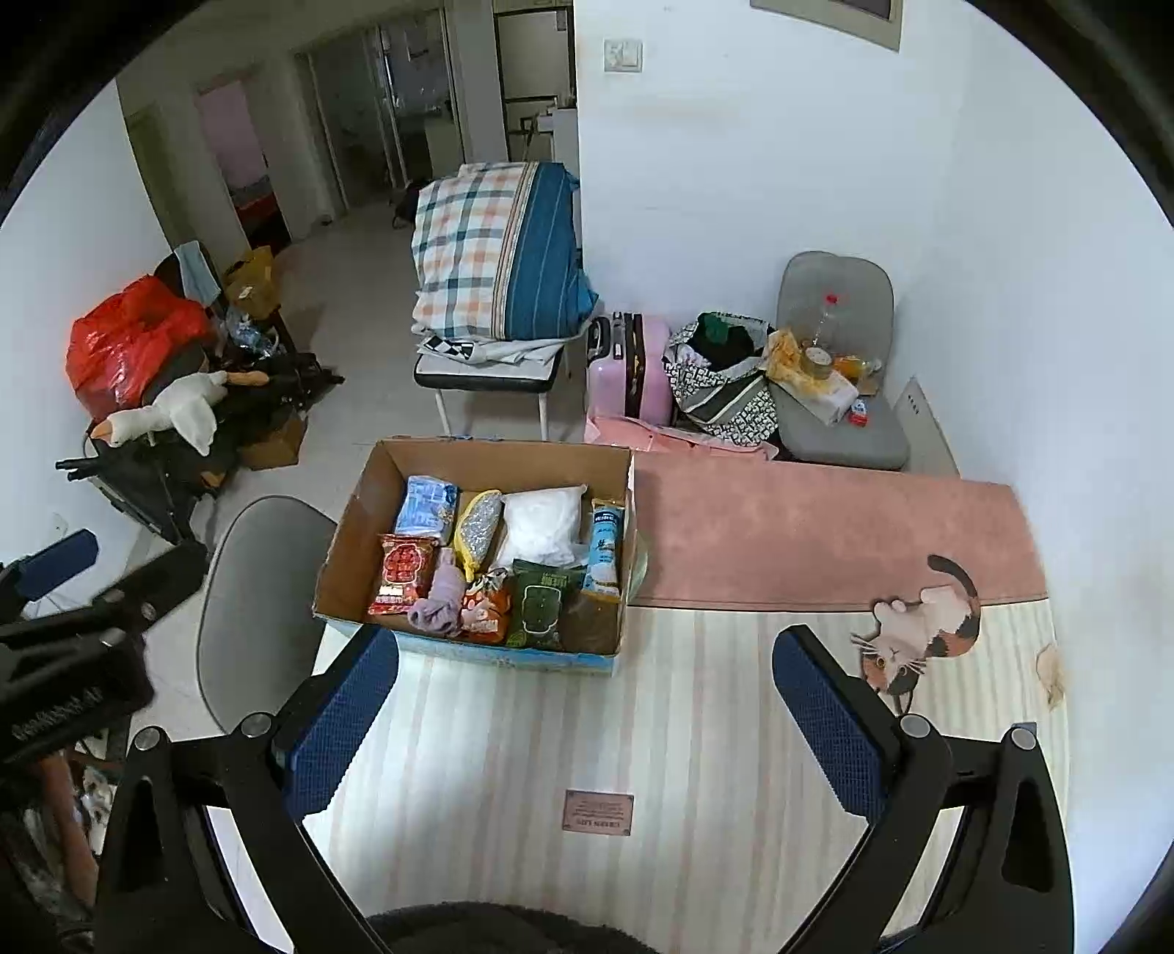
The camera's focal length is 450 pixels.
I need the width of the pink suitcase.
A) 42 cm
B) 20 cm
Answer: B
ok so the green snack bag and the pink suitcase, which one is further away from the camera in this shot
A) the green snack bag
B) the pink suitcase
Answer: B
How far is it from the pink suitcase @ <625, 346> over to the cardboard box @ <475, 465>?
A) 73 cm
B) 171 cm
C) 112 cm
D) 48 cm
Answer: A
